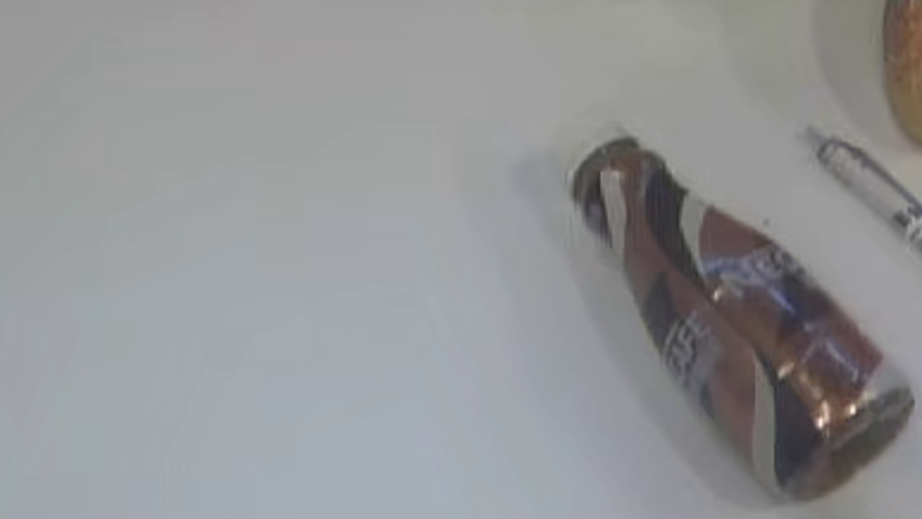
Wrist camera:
How long do you think the bottle seen at 787,377 is?
Answer: ~0.152 meters
the bottle seen at 787,377 how wide
Answer: ~0.055 meters
Can you see whether the pen seen at 861,174 or the bottle seen at 787,377 is farther from the camera?
Answer: The pen
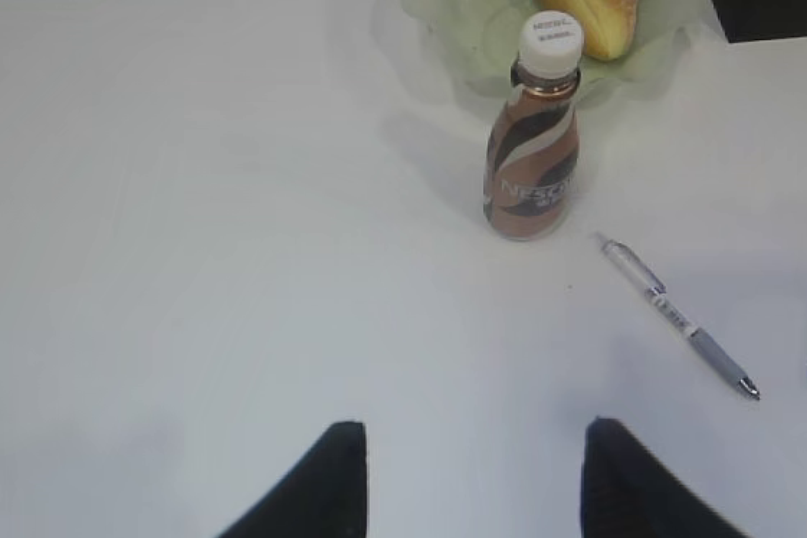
the coffee bottle seen at 532,153 how wide
Answer: ~0.045 meters
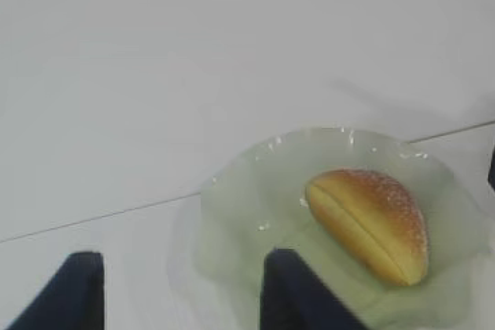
the bread how wide
Answer: ~0.066 meters
